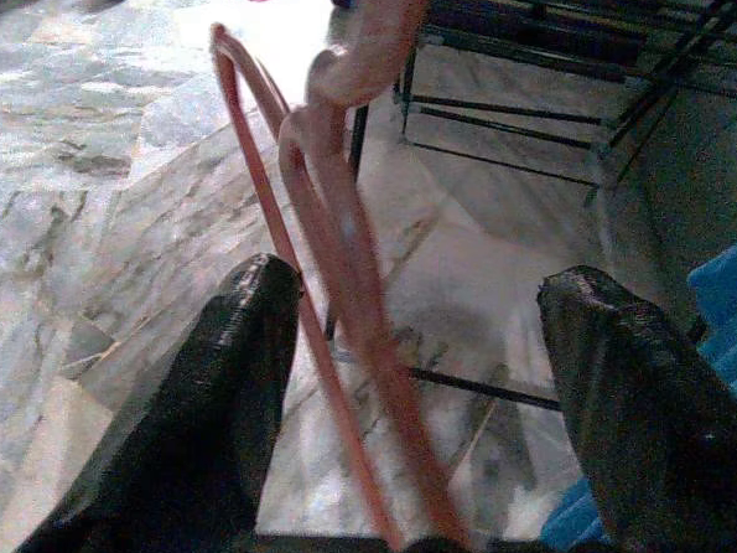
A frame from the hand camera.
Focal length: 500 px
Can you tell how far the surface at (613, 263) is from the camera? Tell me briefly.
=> 106.5cm.
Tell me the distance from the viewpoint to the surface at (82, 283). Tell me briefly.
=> Maybe 95.5cm.
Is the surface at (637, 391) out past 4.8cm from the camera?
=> yes
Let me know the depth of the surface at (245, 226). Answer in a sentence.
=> It's about 106.2cm away.
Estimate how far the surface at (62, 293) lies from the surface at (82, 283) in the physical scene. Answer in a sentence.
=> It comes to 3.6cm.
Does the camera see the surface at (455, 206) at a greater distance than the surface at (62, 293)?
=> yes
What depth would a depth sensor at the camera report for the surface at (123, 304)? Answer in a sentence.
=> The surface at (123, 304) sits about 93.4cm away.
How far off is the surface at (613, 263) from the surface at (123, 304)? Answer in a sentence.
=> I get 98.1cm.
